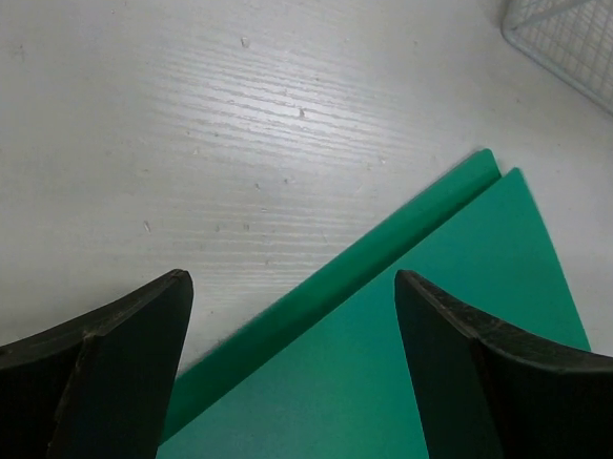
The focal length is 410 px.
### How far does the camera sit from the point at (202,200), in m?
0.19 metres

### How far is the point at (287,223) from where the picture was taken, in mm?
203 millimetres

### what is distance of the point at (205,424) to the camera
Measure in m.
0.19 metres

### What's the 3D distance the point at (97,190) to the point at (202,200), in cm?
4 centimetres

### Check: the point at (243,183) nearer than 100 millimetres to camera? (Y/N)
N

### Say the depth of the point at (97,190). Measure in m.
0.17 metres

